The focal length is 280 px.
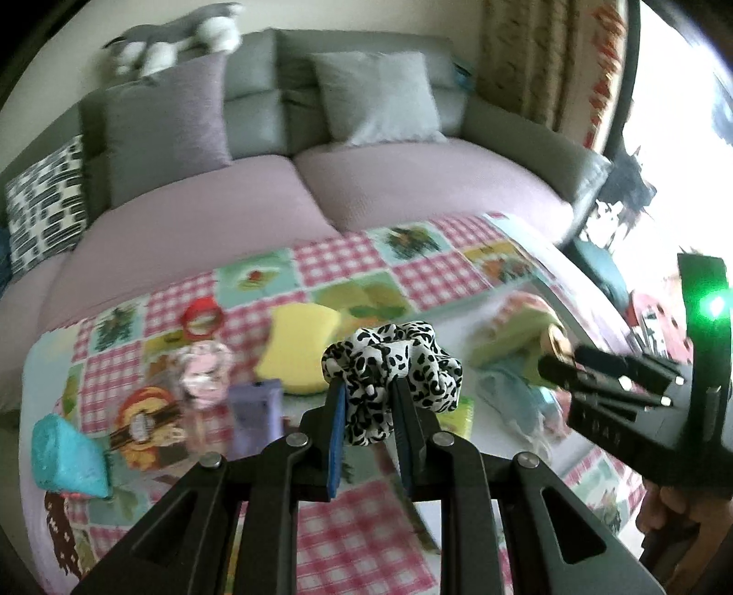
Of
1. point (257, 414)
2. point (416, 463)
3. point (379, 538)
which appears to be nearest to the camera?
point (416, 463)

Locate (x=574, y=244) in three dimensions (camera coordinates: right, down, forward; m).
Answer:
(0.808, -0.272, 0.840)

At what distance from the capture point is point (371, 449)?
242mm

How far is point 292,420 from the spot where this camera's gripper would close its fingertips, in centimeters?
16.0

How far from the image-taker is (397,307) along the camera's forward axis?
352 mm

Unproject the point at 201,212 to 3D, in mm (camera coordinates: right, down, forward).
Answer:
(-348, -217, 498)

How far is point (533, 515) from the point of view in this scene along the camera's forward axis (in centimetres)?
4.4

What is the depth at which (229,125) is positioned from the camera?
26.09 inches

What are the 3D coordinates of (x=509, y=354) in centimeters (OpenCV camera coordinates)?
(15.7, 4.4, 27.6)

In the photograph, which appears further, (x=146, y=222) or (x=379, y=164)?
(x=379, y=164)

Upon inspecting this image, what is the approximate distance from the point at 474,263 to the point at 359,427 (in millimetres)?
364

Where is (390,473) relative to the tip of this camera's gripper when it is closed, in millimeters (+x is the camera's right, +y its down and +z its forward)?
(23, 110, 97)

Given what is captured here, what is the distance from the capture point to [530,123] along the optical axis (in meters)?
0.776

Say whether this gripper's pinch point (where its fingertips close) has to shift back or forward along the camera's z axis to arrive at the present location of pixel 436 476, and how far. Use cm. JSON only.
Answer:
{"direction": "back", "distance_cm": 6.4}

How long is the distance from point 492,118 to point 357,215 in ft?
2.845

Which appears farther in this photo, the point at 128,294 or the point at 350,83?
the point at 350,83

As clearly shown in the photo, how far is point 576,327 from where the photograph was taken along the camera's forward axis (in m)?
0.301

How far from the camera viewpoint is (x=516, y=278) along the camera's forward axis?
390mm

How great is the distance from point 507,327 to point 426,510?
20.9 cm

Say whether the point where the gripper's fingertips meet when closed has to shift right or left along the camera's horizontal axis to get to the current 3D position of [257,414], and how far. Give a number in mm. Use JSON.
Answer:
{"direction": "left", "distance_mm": 99}

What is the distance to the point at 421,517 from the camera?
18.6 centimetres

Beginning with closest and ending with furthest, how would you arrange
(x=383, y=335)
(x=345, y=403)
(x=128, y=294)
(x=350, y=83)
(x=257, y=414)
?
(x=345, y=403), (x=383, y=335), (x=257, y=414), (x=128, y=294), (x=350, y=83)

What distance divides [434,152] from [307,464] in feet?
2.878

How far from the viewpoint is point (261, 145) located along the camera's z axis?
751 millimetres

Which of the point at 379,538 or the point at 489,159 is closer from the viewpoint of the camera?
the point at 379,538

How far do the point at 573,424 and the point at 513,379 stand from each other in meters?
0.153

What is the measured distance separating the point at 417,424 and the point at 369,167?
0.682 m
